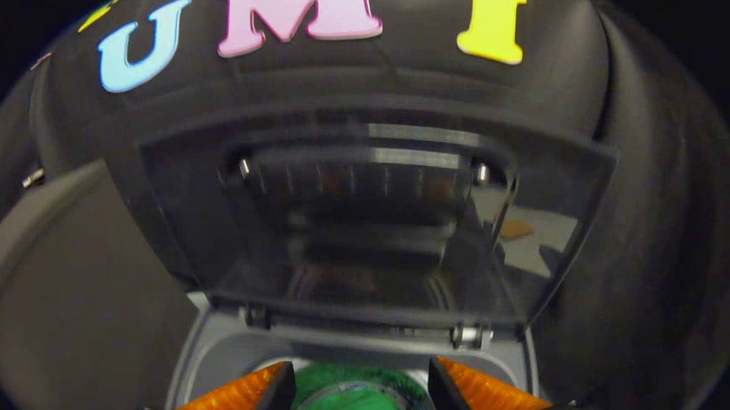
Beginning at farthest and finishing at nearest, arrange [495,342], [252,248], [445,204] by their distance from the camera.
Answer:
[495,342]
[252,248]
[445,204]

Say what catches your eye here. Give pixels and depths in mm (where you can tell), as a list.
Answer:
- top-loading washing machine [212, 362]: 213 mm
- black booth wall [659, 278]

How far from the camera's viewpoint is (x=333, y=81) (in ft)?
0.47

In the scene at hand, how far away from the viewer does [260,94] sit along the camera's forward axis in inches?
5.92

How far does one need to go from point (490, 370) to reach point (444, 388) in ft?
0.62

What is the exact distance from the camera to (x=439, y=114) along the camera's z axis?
145 mm

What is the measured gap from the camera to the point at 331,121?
0.505ft

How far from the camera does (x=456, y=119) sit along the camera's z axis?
0.476ft

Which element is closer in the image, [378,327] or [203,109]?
[203,109]

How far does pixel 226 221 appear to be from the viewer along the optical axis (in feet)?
0.66

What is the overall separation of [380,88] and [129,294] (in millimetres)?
305

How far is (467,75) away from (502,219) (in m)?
0.11

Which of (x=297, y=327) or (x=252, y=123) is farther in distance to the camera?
(x=297, y=327)

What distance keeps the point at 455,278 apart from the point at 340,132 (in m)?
0.15

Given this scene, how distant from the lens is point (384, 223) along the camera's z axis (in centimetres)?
18.5

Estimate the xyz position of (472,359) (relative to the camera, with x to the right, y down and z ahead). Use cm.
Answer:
(11.5, 17.9, 22.8)

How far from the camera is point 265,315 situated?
0.829 feet

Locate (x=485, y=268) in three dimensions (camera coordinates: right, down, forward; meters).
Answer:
(0.094, 0.053, 0.196)
